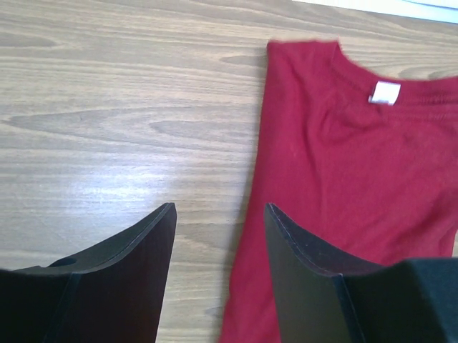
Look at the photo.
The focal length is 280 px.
A puck slides from the red cloth at pixel (363, 171) horizontally toward the right border of the image. Will it go over the image's central vertical line? Answer: no
In a left-right mirrored copy of this photo, which side shows the red cloth at pixel (363, 171), left or right? Answer: left
